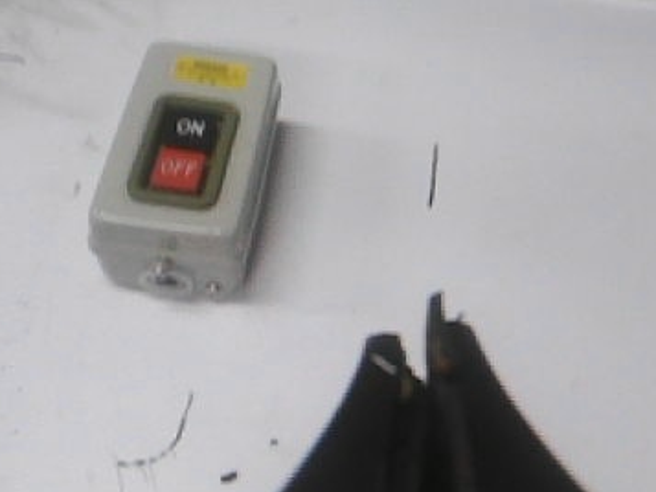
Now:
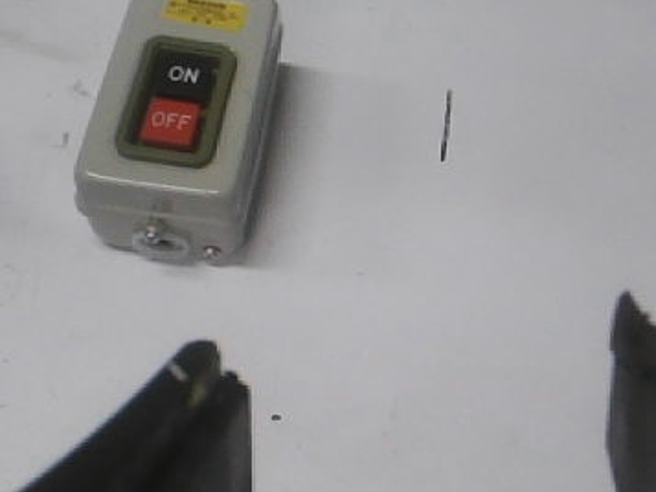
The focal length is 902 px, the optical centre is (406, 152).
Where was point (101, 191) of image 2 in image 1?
[114, 232]
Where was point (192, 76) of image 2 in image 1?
[198, 129]
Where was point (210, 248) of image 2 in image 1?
[213, 285]
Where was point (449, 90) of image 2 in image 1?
[435, 144]
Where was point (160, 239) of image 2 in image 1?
[166, 277]
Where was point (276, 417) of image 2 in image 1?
[274, 442]
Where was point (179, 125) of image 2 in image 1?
[185, 173]
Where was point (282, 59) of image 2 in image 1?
[280, 116]
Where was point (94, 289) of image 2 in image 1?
[102, 326]
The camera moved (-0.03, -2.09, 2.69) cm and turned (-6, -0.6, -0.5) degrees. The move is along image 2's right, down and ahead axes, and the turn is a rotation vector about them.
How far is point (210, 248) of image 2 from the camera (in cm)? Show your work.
In image 1: (213, 285)
Lens distortion: small
With the camera's turn undone = (213, 285) rotated by (6, 0.6, 0.5) degrees = (224, 188)
Parallax in y = 188 - 248 = -60 px
Pixels from centre = 188 - 152 = 36 px
Depth = (focal length · move down - pixels from centre · move ahead) / parallax = (902 · (-2.09) - 36 · 2.69) / (-60) = (-1885.18 - 96.84) / (-60) = -1982.02 / (-60) = 33.0 cm
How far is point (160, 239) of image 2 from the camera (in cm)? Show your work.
In image 1: (166, 277)
Lens distortion: small
With the camera's turn undone = (166, 277) rotated by (6, 0.6, 0.5) degrees = (177, 180)
Parallax in y = 180 - 239 = -59 px
Pixels from centre = 180 - 152 = 28 px
Depth = (focal length · move down - pixels from centre · move ahead) / parallax = (902 · (-2.09) - 28 · 2.69) / (-59) = (-1885.18 - 75.32) / (-59) = -1960.5 / (-59) = 33.2 cm
